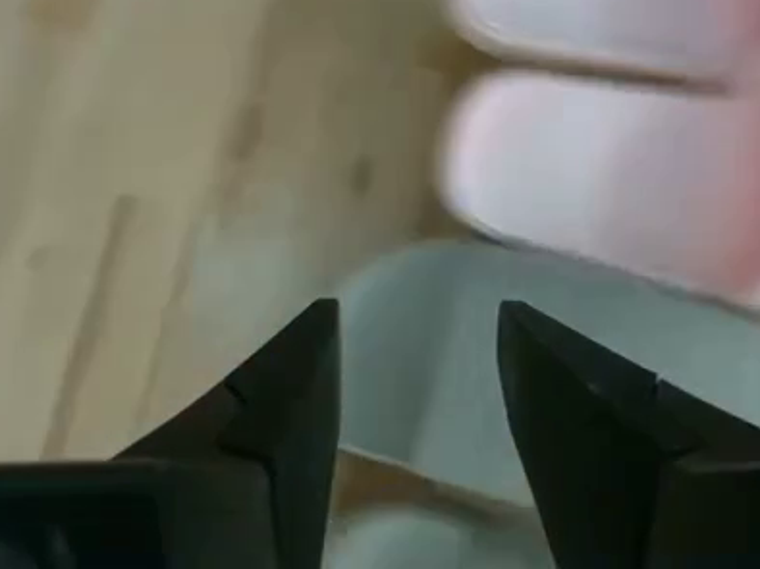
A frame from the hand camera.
* **the grey slide at (x=706, y=353) separation from fingertips:** 9 in.
